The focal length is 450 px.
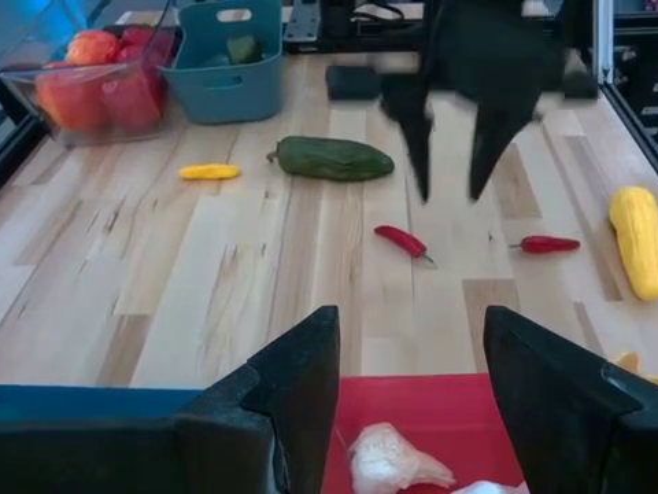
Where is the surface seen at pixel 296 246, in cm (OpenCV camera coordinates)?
(-2.9, 0.0, 42.6)

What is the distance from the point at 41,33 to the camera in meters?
0.601

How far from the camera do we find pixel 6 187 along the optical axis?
525mm

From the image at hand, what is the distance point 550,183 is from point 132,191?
0.450 meters

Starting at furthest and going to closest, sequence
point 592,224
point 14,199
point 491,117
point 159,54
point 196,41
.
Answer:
point 196,41, point 159,54, point 14,199, point 592,224, point 491,117

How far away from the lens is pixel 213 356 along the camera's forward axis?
35.6 centimetres

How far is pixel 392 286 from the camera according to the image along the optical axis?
0.383 meters

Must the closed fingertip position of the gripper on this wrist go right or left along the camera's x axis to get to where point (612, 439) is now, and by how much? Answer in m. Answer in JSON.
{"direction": "right", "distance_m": 0.017}

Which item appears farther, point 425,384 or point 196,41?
point 196,41

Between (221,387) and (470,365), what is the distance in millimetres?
294

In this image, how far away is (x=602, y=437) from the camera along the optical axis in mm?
57

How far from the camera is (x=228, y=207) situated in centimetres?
47.0

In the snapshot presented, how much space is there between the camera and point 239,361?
0.351m

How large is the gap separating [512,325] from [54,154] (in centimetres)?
61.1

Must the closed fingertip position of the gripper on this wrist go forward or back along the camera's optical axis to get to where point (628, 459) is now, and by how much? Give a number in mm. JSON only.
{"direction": "back", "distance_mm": 56}

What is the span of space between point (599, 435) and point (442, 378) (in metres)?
0.203

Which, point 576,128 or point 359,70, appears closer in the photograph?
point 359,70

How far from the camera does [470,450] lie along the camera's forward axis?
0.928 ft

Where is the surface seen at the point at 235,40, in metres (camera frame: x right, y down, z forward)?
(-0.129, -0.288, 0.635)

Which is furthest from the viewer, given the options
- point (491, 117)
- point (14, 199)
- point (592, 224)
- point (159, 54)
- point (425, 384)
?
point (159, 54)

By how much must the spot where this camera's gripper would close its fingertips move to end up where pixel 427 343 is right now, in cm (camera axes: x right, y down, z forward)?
(5.7, 5.6, 23.5)

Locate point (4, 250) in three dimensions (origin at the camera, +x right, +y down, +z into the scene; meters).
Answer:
(-0.311, 0.004, 0.457)

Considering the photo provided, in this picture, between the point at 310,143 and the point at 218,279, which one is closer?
the point at 218,279

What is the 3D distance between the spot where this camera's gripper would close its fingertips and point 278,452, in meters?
0.054

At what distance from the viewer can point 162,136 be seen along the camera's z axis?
1.867 feet

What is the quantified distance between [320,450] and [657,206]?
1.391 feet

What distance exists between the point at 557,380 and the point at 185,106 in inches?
22.22
